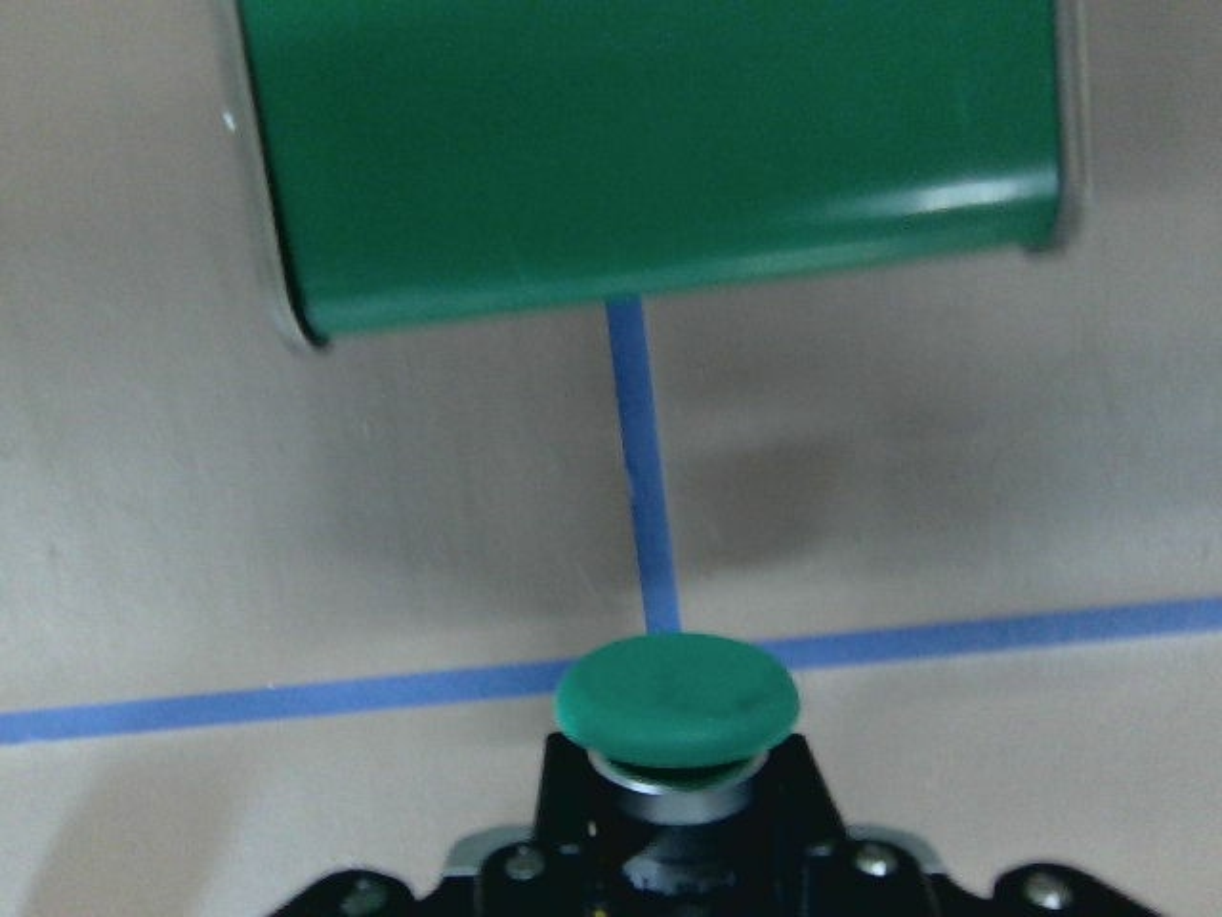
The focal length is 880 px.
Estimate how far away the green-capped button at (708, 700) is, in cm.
15.7
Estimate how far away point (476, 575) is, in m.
0.252
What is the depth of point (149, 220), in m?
0.242
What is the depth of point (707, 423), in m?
0.244
